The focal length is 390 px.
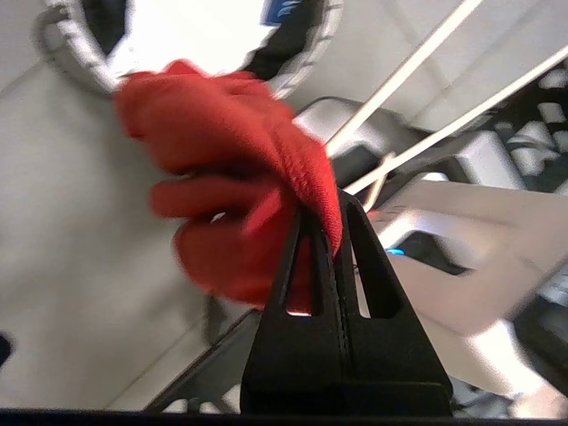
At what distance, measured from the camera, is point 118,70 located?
527mm

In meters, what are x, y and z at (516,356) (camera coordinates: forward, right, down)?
(0.226, 0.139, 0.086)

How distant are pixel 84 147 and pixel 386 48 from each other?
73.5 centimetres

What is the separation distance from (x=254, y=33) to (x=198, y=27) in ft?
0.246

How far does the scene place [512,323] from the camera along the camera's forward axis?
0.219 metres

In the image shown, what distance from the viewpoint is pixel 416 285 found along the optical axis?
0.976 feet

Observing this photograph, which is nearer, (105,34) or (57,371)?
(105,34)

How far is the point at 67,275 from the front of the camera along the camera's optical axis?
0.838 meters

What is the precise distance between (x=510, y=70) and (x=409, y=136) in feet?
1.917

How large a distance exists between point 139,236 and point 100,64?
1.434ft

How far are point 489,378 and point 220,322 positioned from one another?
492 millimetres

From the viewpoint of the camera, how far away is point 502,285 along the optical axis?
0.799ft

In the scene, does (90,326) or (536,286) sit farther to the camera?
(90,326)

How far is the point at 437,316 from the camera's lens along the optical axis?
0.257m

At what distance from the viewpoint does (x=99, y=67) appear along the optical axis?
501 mm

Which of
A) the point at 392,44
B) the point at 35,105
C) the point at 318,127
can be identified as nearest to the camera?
the point at 318,127

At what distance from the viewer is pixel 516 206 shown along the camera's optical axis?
0.299 meters

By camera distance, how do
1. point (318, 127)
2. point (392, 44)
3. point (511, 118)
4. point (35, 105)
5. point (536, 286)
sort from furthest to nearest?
point (392, 44), point (35, 105), point (318, 127), point (511, 118), point (536, 286)

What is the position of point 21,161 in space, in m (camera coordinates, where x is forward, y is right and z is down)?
(0.796, -0.535, -0.105)

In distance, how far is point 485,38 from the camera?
1.019 meters

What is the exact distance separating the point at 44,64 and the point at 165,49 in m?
0.421

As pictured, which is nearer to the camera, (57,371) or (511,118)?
(511,118)

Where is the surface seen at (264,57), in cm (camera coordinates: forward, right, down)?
(56.6, -2.8, -22.7)
